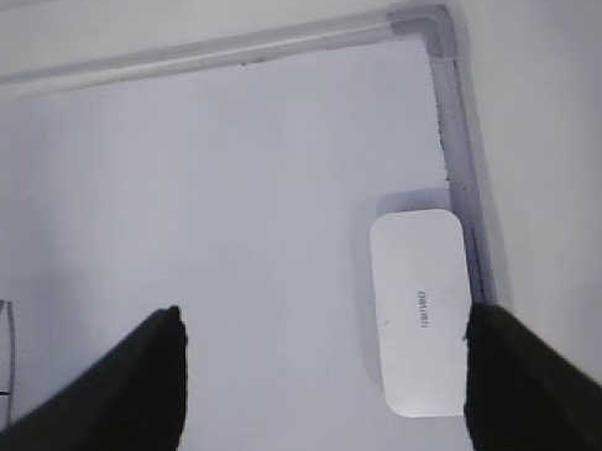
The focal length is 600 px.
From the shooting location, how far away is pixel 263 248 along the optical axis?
0.463m

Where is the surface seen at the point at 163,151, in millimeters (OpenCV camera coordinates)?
(-111, -60, 498)

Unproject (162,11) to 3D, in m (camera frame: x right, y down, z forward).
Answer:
(-0.118, -0.183, 0.524)

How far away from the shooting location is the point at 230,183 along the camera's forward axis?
18.89 inches

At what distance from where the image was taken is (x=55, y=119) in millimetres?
525

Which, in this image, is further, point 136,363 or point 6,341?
point 6,341

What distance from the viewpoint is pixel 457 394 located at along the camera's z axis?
0.390 metres

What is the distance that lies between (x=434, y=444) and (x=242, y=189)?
0.760ft

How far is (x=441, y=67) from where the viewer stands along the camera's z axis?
0.462m

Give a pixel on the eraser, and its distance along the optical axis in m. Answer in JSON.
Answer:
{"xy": [422, 311], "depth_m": 0.402}

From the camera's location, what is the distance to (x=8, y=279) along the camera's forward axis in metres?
0.504

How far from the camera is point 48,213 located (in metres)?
0.508

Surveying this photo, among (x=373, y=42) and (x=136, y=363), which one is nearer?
(x=136, y=363)

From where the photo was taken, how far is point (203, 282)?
0.468m

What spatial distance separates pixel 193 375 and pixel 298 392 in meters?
0.080

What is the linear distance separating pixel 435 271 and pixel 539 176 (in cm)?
10.8

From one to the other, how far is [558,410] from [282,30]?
0.460m

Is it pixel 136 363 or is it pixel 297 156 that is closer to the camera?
pixel 136 363
